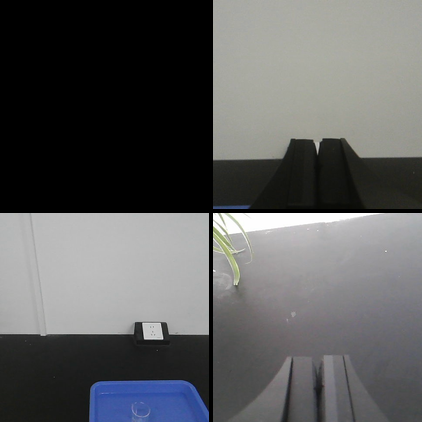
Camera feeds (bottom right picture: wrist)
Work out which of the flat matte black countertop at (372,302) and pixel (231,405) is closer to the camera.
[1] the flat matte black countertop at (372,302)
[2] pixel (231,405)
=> 2
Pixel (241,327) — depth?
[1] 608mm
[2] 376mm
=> 2
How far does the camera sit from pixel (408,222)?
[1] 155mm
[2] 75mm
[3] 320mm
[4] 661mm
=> 4
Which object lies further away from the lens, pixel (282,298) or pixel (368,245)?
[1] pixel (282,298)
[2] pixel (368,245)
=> 2
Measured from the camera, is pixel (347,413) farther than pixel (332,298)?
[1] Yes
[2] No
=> 2
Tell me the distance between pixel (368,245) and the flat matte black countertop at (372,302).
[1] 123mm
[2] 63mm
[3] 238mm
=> 3
